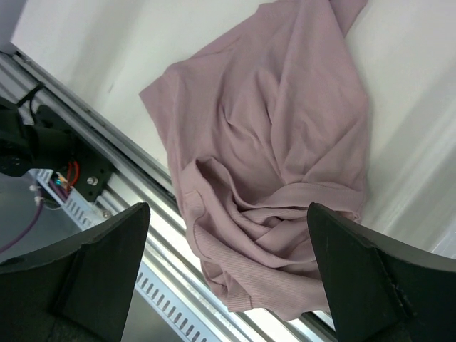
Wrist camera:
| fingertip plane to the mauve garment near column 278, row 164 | 12.3 centimetres. |
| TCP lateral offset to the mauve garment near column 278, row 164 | 5.4 centimetres right. |
